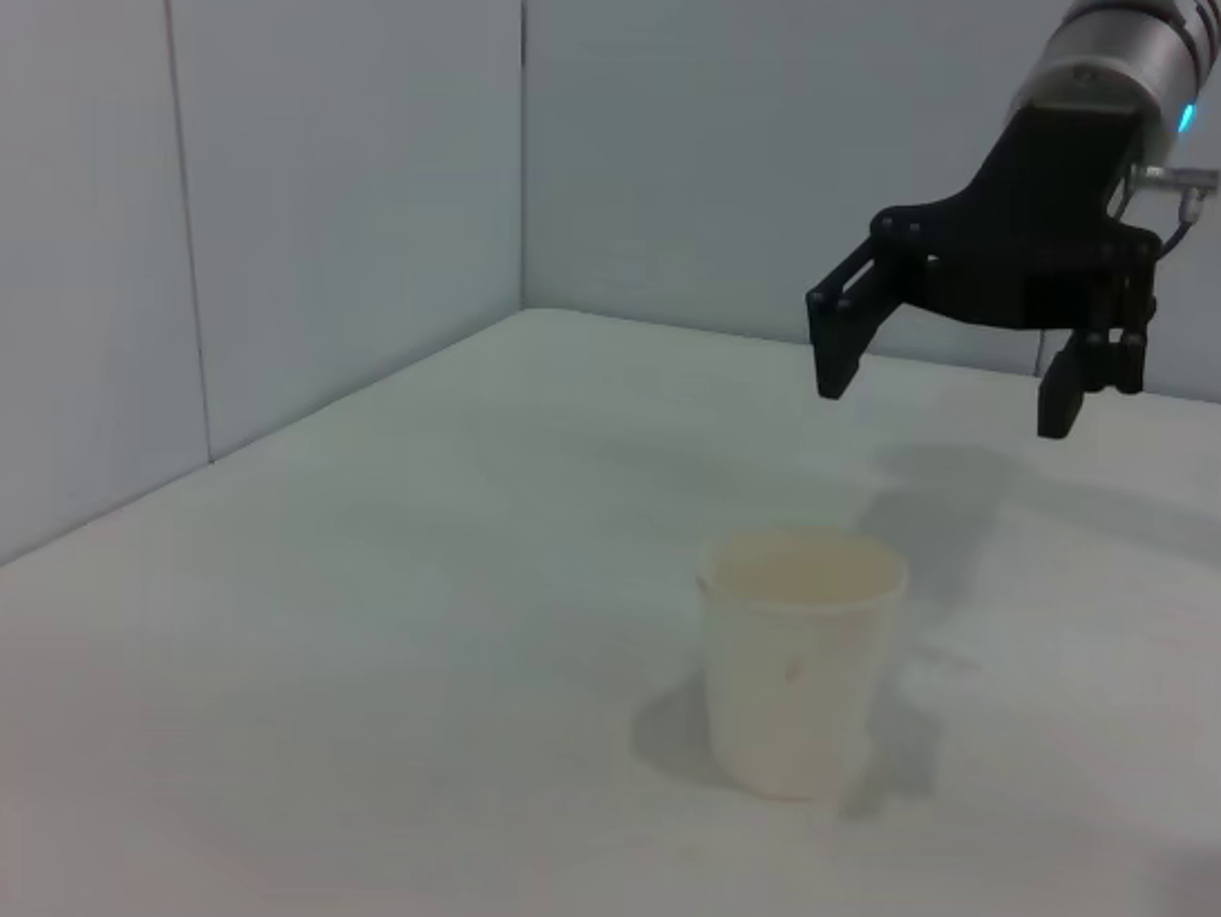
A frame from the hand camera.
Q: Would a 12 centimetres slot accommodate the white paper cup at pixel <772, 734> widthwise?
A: yes
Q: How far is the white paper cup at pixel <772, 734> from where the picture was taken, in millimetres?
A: 466
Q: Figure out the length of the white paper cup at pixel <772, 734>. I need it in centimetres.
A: 9.6
